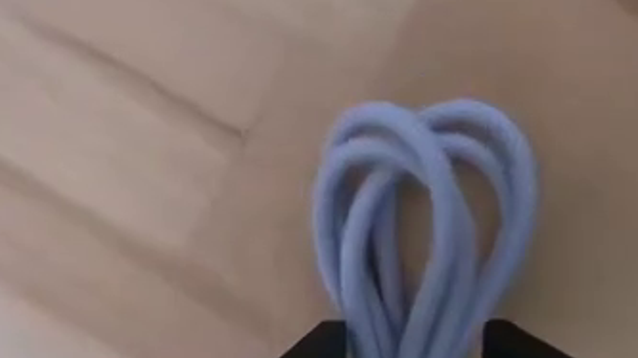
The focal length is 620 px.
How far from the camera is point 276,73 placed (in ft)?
0.371

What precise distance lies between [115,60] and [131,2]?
1.0 centimetres

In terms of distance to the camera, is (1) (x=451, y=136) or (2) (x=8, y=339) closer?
(1) (x=451, y=136)

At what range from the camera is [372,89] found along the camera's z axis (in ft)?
0.365

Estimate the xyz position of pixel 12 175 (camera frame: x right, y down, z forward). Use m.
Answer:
(-0.059, 0.000, 0.126)

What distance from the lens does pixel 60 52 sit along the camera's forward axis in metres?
0.119

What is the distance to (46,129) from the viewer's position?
0.122m

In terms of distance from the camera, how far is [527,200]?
105 mm

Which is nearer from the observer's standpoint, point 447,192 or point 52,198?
point 447,192

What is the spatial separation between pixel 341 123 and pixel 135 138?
3.9 centimetres

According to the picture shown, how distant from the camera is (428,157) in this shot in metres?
0.103

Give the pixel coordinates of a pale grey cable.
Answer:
(416,257)

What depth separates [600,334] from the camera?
0.375 ft

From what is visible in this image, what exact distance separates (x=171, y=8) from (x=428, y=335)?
0.239 feet

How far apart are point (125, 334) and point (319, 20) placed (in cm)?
7.4

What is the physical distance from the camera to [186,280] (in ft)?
0.410

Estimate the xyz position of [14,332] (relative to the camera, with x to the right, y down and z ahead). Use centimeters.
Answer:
(-6.4, 3.3, 13.4)
